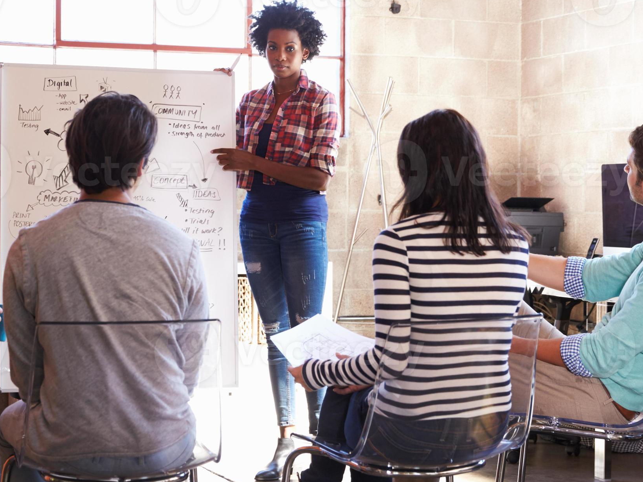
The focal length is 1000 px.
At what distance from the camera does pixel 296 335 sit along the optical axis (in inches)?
91.5

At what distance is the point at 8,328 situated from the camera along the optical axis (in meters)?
1.91

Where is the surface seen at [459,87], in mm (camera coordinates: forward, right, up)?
(5256, 718, 803)

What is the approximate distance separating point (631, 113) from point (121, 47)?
2421mm

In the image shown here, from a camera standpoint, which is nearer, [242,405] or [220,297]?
[220,297]

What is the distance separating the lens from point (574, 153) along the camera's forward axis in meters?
5.06

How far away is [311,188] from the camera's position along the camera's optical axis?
11.1 ft

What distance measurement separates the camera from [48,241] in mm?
1842

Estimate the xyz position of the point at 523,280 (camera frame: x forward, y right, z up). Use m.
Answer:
(2.13, 0.42, -0.08)

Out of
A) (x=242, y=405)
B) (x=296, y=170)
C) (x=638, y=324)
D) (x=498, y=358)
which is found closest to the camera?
(x=498, y=358)

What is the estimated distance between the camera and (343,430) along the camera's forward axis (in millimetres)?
2381

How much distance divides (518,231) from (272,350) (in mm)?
1523

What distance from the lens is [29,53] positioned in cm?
453

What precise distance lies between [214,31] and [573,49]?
1.80 metres

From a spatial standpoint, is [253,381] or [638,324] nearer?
[638,324]

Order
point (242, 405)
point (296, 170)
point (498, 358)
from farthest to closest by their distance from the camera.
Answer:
point (242, 405) > point (296, 170) > point (498, 358)

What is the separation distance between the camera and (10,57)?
14.8ft

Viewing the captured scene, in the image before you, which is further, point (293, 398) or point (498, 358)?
point (293, 398)

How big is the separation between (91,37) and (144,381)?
3175 millimetres

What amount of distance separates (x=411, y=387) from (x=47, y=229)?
2.54 feet

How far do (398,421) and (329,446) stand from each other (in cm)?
23

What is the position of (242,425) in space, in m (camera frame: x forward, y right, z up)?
(4.50, -0.36, -0.83)

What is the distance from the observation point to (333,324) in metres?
2.38
